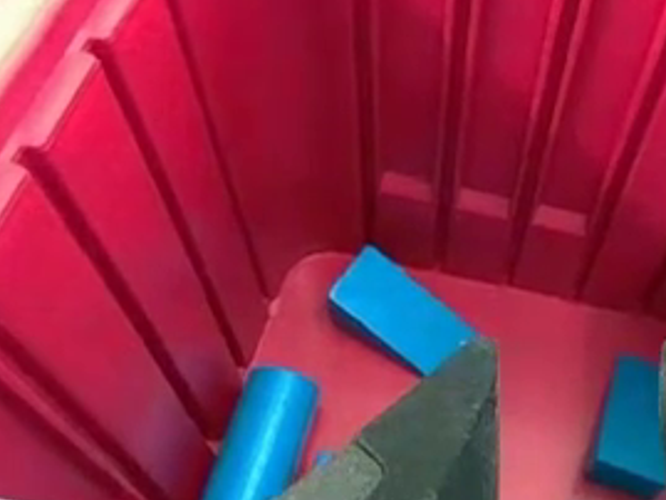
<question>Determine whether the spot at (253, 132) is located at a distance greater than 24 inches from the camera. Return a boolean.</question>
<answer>False</answer>
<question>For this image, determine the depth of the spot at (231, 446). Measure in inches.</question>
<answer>About 12.2 inches</answer>
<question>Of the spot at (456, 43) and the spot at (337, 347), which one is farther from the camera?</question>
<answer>The spot at (337, 347)</answer>
